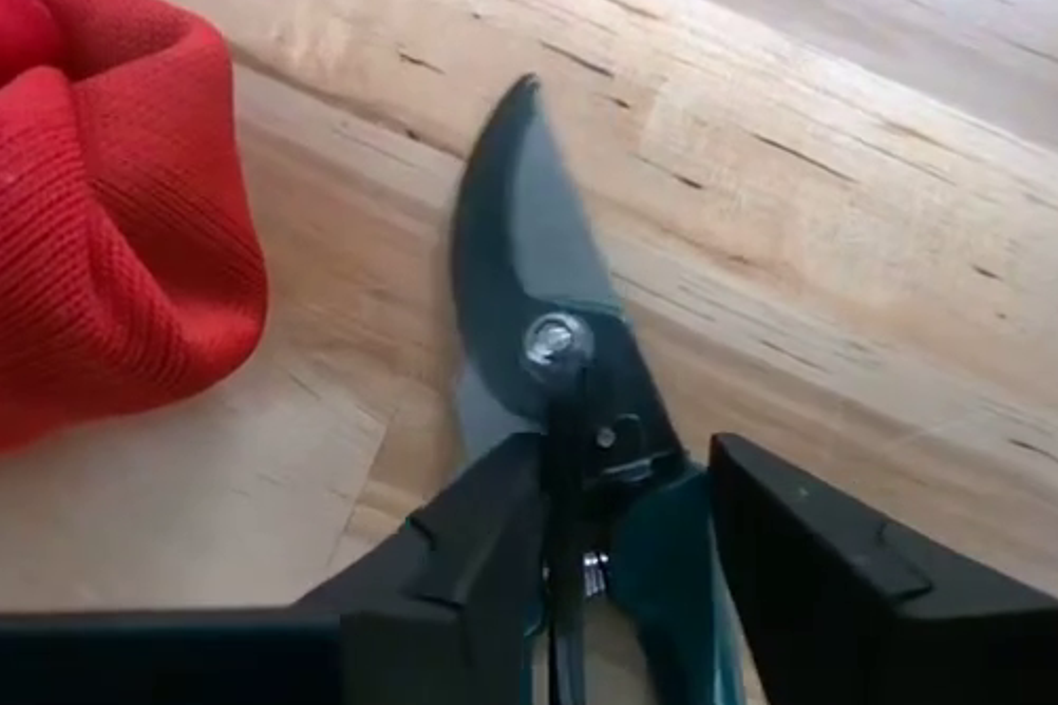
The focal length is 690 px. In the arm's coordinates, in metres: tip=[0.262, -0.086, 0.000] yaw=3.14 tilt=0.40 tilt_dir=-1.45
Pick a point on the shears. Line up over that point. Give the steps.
Shears: pixel (558, 416)
Where the gripper would land: (639, 457)
Offset right in the picture ≈ -0.013 m
Offset up in the picture ≈ 0.007 m
Picture right, in the arm's axes = (cos(yaw), sin(yaw)) = (cos(3.14), sin(3.14)) = (-1.000, 0.002)
Picture up, in the arm's axes = (-sin(yaw), cos(yaw)) = (-0.002, -1.000)
Move = offset right * picture right + offset up * picture up = -0.013 * (-1.000, 0.002) + 0.007 * (-0.002, -1.000) = (0.013, -0.007) m
Target = tip + move = (0.262, -0.086) + (0.013, -0.007) = (0.275, -0.093) m
Length of the move = sqrt(0.013^2 + (-0.007)^2) = 0.015 m
Lined up already (within 0.02 m)? 0.015 < 0.02, so yes
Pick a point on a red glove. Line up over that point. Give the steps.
Red glove: pixel (28, 193)
Where the gripper would land: (639, 457)
Offset right in the picture ≈ -0.065 m
Offset up in the picture ≈ 0.033 m
Picture right, in the arm's axes = (cos(yaw), sin(yaw)) = (cos(3.14), sin(3.14)) = (-1.000, 0.002)
Picture up, in the arm's axes = (-sin(yaw), cos(yaw)) = (-0.002, -1.000)
Move = offset right * picture right + offset up * picture up = -0.065 * (-1.000, 0.002) + 0.033 * (-0.002, -1.000) = (0.065, -0.033) m
Target = tip + move = (0.262, -0.086) + (0.065, -0.033) = (0.327, -0.119) m
Length of the move = sqrt(0.065^2 + (-0.033)^2) = 0.073 m
Lined up already (within 0.02 m)? 0.073 >= 0.02, so no
